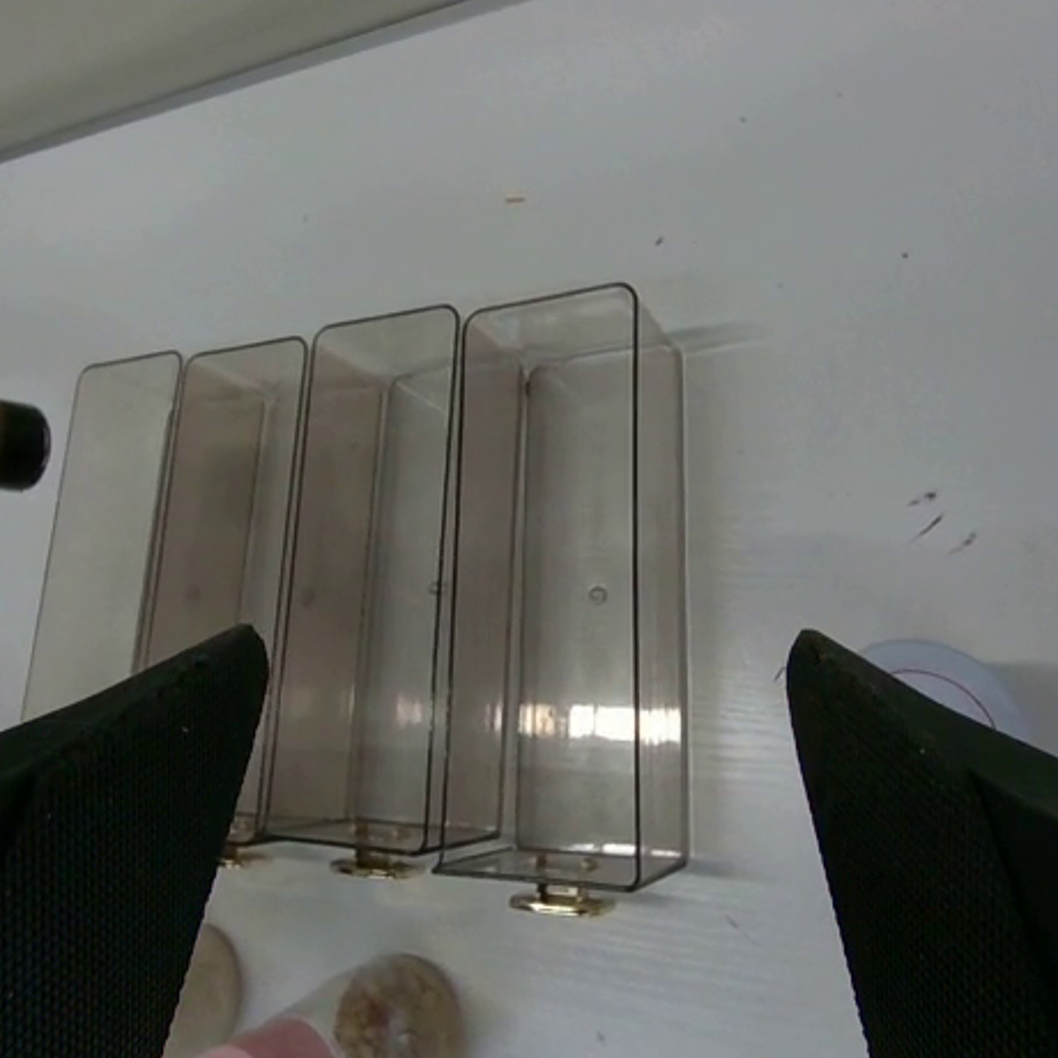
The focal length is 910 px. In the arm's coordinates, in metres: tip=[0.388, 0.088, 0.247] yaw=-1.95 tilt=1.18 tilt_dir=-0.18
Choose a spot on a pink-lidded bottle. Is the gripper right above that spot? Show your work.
Pink-lidded bottle: pixel (382, 1026)
Where the gripper would land: (798, 722)
Offset right in the image ≈ -0.160 m
Offset up in the image ≈ -0.118 m
Image right, in the arm's axes = (cos(yaw), sin(yaw)) = (cos(-1.95), sin(-1.95)) = (-0.370, -0.929)
Image up, in the arm's axes = (-sin(yaw), cos(yaw)) = (0.929, -0.370)
Move = offset right × image right + offset up × image up = -0.160 × (-0.370, -0.929) + (-0.118) × (0.929, -0.370) = (-0.050, 0.192) m
Goal = tip + move = (0.388, 0.088) + (-0.050, 0.192) = (0.338, 0.280) m
Distance to move = √((-0.050)² + 0.192²) = 0.198 m
Lined up (within 0.02 m)? 0.198 ≥ 0.02, so no
